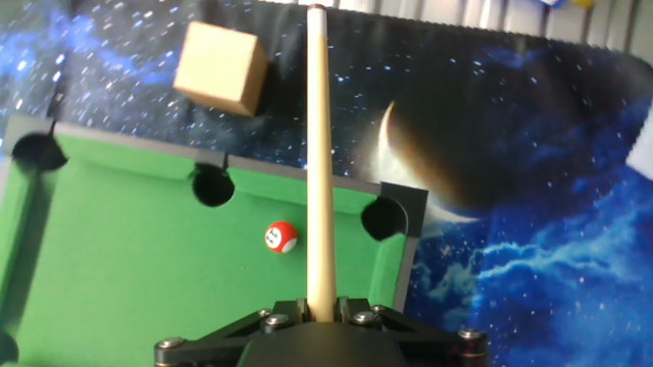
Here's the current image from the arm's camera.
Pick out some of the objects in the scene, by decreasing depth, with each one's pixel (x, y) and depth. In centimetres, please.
- wooden cube block: [220, 68], 38.3 cm
- green mini pool table: [112, 246], 38.0 cm
- red billiard ball: [281, 237], 35.1 cm

